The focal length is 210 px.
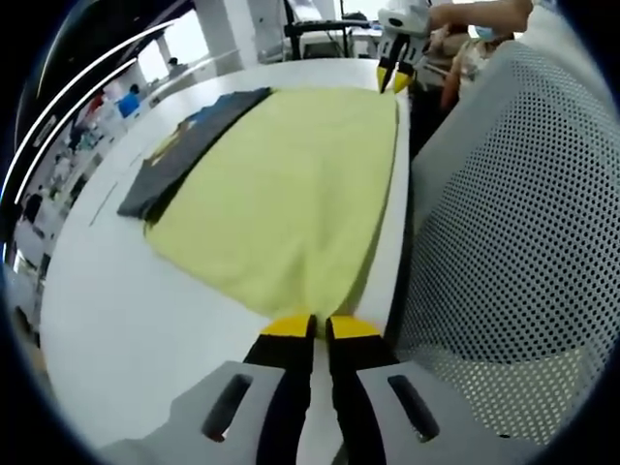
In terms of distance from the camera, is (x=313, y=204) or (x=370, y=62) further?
(x=370, y=62)

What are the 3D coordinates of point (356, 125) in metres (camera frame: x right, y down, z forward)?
(0.047, -0.128, 0.229)

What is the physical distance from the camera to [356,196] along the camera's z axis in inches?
6.74

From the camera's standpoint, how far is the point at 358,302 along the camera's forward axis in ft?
0.42

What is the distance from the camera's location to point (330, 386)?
0.10 meters

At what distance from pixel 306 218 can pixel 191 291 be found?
0.12 metres

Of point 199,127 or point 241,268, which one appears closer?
point 241,268

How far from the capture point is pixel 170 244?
0.565 ft

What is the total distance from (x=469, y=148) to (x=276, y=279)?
0.17 meters

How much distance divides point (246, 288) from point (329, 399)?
99mm

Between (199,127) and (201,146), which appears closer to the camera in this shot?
(201,146)

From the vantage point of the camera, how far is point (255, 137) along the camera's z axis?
0.24 meters

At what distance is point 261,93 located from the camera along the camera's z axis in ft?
1.03

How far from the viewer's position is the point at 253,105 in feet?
1.00

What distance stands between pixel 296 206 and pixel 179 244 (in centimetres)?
12.4

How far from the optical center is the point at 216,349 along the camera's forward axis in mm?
122

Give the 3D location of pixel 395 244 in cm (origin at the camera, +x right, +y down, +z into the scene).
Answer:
(5.7, 1.1, 14.4)
